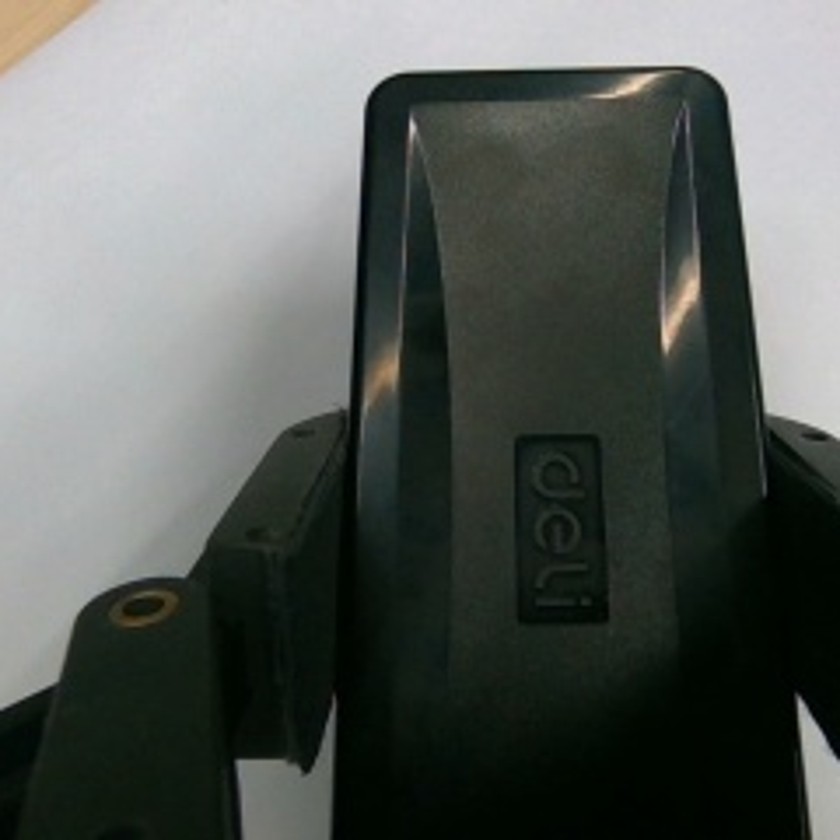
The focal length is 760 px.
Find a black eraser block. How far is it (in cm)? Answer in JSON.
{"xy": [554, 435], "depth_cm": 8.2}
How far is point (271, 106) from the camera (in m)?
0.177
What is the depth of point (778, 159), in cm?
17.6
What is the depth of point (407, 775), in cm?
7.3
